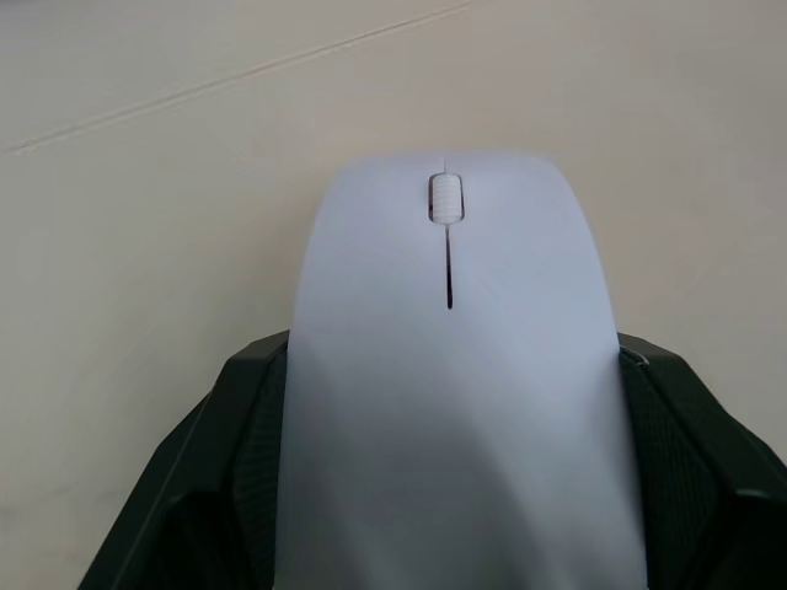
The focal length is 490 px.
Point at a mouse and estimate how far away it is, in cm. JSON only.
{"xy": [458, 457], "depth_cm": 7.3}
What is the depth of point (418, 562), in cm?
7.1
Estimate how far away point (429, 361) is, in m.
0.08
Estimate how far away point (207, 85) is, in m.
0.16
